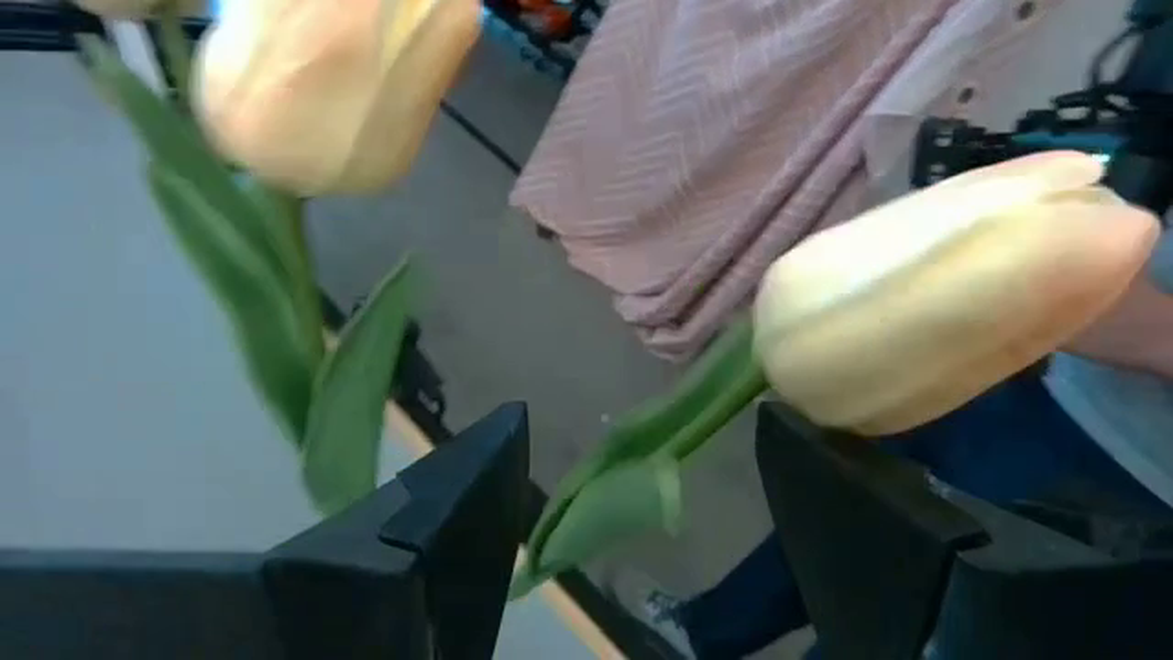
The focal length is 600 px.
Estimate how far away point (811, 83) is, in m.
1.641
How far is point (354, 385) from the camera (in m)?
0.141
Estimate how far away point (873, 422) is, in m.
0.086
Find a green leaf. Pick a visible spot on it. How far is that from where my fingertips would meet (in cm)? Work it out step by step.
Where the fingertips would meet: at (646, 439), depth ≈ 11.0 cm
Green leaf: at (343, 433), depth ≈ 14.5 cm
Ahead = object depth - fingertip depth = 14.5 - 11.0 = 3.5 cm
Right of the fingertips ≈ -7.1 cm
Down from the fingertips ≈ 0.5 cm
Straight-line distance = √(ahead² + right² + down²) = √(3.5² + (-7.1)² + 0.5²) = 7.9 cm
